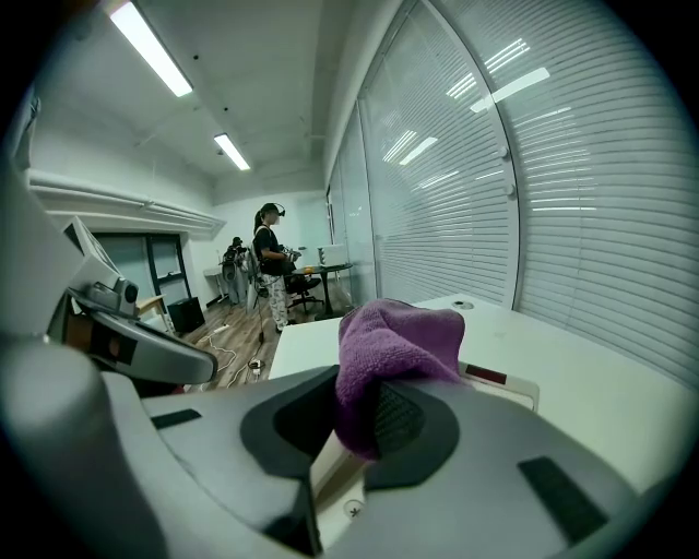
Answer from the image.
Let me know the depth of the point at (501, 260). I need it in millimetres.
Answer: approximately 384 millimetres
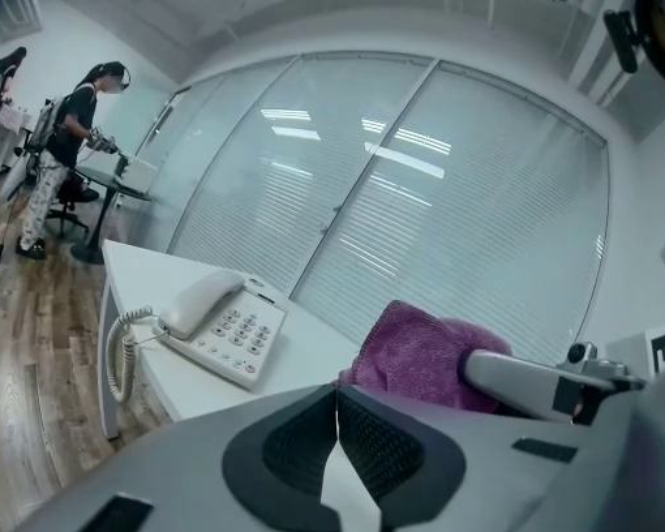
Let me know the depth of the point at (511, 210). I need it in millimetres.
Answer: approximately 604 millimetres
